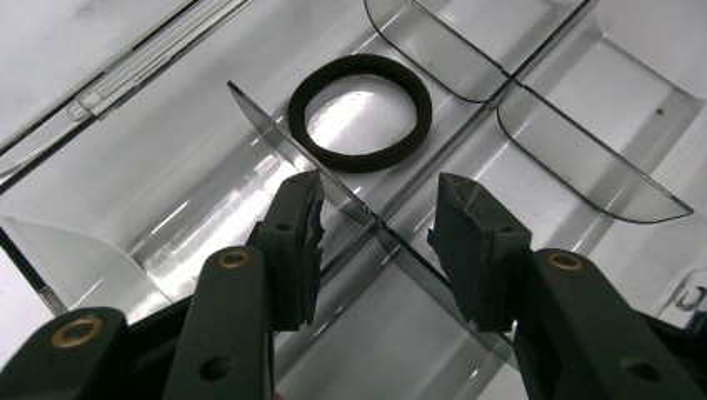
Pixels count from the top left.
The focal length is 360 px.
Input: Who is nearer to the camera, the spot at pixel (481, 57) or the spot at pixel (427, 334)? Tell me briefly.
Output: The spot at pixel (427, 334) is nearer the lens.
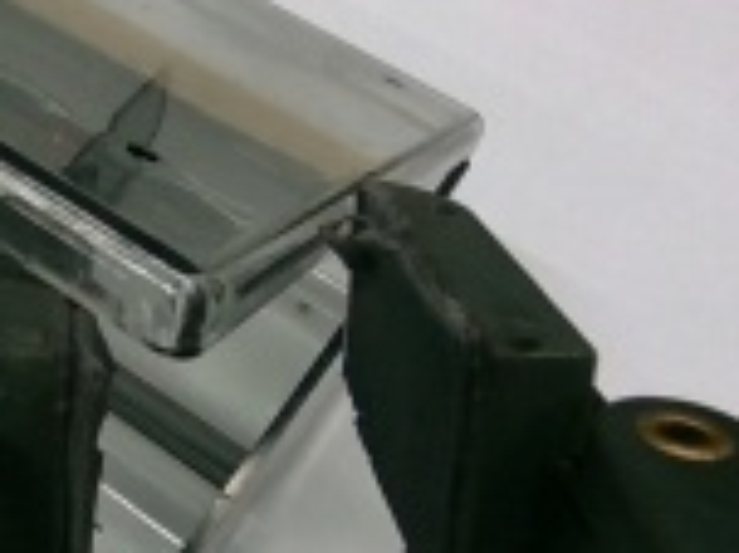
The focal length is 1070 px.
Input: Who is nearer to the camera, the spot at pixel (491, 545) or the spot at pixel (712, 36)? Tell me briefly.
Output: The spot at pixel (491, 545) is nearer the lens.
